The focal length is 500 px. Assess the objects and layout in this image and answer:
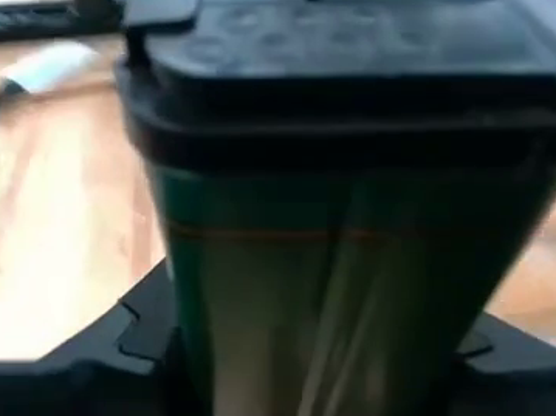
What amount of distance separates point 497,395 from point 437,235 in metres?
0.021

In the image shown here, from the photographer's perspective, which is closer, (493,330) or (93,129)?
(493,330)

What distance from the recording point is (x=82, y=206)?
368 millimetres

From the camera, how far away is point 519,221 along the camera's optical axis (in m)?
0.047

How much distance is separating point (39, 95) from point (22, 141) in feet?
0.211

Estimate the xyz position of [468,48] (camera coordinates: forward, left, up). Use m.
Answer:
(0.042, -0.015, 0.013)

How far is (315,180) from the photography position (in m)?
0.044

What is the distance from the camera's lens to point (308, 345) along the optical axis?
6.0cm

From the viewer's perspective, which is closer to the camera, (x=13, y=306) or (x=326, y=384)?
(x=326, y=384)

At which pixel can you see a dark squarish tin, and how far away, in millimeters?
[353, 170], 43 millimeters

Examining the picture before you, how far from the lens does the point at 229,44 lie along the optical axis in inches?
1.64

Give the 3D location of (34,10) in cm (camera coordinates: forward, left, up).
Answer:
(54.8, 28.3, 23.1)

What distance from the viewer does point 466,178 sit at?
0.044 m

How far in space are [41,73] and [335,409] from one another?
0.488 metres

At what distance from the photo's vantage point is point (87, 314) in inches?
12.07

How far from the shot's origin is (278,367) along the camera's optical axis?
0.210 feet

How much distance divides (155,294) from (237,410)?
21 mm

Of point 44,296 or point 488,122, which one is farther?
point 44,296
